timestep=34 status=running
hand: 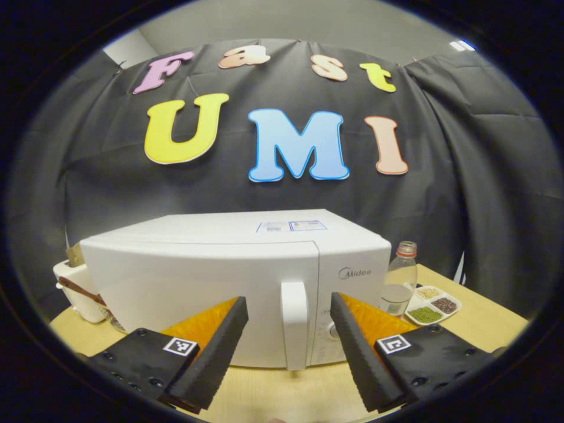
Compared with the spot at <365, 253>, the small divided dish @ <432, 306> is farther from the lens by 5.4 inches.
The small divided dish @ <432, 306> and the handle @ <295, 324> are 16.7 inches apart.
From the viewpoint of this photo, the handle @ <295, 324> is 5.5 inches away.
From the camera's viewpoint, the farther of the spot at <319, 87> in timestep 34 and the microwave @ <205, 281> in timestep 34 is the spot at <319, 87> in timestep 34.
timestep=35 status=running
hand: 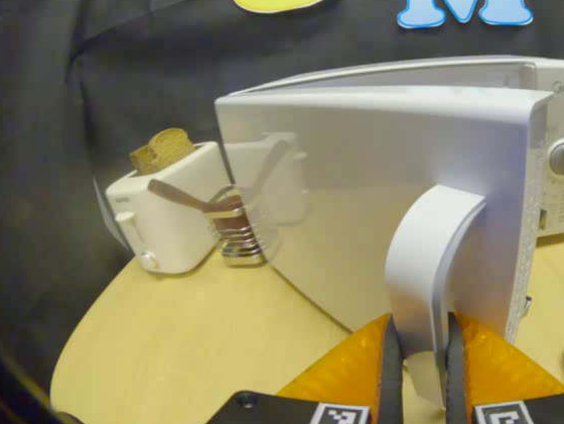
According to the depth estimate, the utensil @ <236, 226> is 18.9 inches from the camera.
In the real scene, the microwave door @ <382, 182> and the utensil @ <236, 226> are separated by 14.3 inches, point to point.
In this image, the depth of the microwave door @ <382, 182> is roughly 5.4 inches.
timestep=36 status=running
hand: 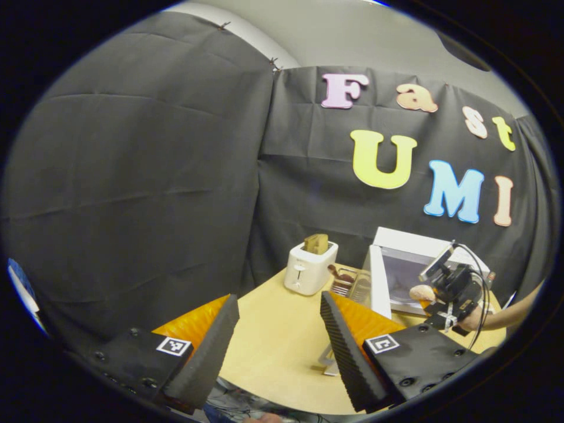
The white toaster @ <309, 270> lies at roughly 23.4 inches from the camera.
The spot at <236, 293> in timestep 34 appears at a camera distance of 6.4 inches.
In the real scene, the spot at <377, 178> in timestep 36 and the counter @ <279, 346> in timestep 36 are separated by 35.4 inches, point to point.
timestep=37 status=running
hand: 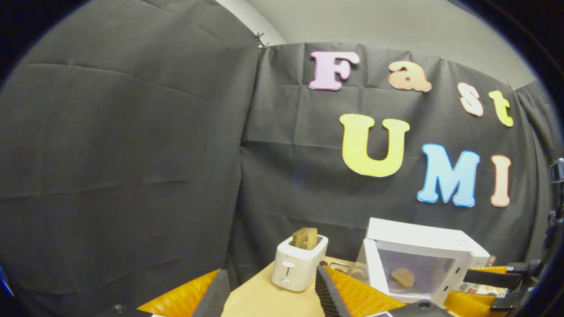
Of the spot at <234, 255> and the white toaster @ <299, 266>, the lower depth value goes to the white toaster @ <299, 266>.
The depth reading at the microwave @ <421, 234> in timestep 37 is 19.4 inches.
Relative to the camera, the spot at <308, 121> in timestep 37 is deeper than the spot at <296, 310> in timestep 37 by 24.1 inches.
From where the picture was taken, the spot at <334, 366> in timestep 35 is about 4.2 inches away.
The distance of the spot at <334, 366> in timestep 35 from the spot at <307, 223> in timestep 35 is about 5.8 inches.
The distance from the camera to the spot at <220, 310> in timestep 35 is 16.8 inches.
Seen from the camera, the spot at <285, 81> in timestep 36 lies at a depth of 39.2 inches.
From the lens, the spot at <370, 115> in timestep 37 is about 36.8 inches away.
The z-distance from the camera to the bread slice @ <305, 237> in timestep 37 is 23.9 inches.
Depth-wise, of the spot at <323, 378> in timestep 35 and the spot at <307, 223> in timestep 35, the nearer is the spot at <323, 378> in timestep 35.
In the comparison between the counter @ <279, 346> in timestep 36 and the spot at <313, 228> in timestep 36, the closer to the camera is the counter @ <279, 346> in timestep 36.
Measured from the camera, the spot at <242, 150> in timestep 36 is 35.8 inches away.
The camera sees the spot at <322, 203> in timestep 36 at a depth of 38.2 inches.
